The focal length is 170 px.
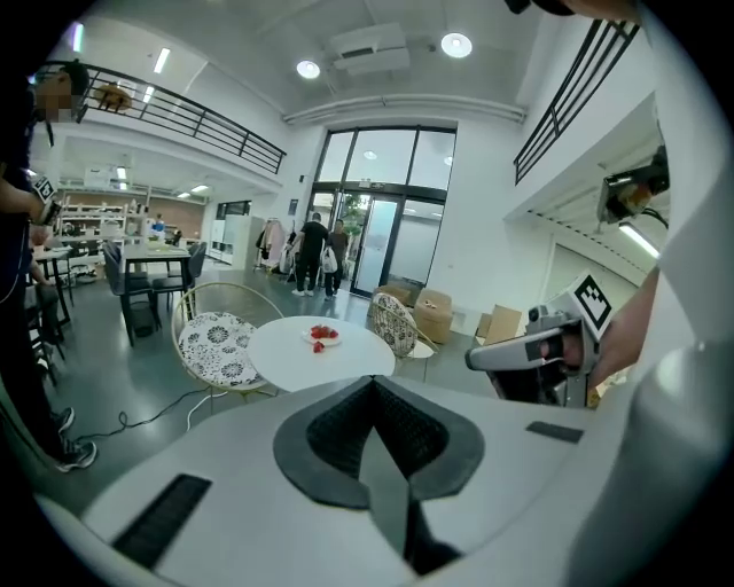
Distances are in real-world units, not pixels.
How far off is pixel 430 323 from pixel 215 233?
5.572m

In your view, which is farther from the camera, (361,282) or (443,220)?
(361,282)

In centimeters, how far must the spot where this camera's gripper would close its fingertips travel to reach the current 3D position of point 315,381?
34.0

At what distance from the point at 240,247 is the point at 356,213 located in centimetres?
301.2

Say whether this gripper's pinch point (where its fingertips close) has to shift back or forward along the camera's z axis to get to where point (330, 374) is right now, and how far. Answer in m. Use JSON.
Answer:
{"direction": "forward", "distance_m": 0.310}

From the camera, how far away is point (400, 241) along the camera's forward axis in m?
3.463

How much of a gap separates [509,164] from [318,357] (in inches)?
170.34

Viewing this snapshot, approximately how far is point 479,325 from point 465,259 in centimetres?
123.7

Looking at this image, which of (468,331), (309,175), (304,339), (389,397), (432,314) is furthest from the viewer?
(309,175)

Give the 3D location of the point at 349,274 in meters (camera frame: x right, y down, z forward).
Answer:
(-0.432, -0.473, 3.918)

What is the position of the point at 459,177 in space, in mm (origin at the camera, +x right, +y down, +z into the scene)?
(1734, -2259, 2725)

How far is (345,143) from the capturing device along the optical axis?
11.372 ft

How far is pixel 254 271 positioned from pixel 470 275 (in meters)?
4.771

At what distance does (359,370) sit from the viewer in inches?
17.87

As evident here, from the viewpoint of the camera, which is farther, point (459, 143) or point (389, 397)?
point (459, 143)

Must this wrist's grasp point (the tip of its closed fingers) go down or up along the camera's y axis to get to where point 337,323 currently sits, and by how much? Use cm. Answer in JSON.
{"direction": "down", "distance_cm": 6.5}

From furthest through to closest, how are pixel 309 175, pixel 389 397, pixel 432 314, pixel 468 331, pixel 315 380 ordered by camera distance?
1. pixel 309 175
2. pixel 468 331
3. pixel 432 314
4. pixel 315 380
5. pixel 389 397

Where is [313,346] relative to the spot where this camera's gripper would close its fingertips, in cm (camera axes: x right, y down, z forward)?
(-18.0, 11.0, 41.6)

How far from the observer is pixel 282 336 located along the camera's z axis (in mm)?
541

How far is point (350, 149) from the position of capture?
3.452 metres

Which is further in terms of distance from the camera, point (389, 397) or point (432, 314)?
point (432, 314)

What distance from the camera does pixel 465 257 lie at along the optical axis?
9.508 ft

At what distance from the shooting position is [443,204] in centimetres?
307.2

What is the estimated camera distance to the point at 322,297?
3.262 meters

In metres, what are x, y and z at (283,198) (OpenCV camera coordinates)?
(-2.140, -2.455, 3.842)

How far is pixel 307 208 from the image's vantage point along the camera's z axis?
13.050 feet

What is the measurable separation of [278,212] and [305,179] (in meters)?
1.085
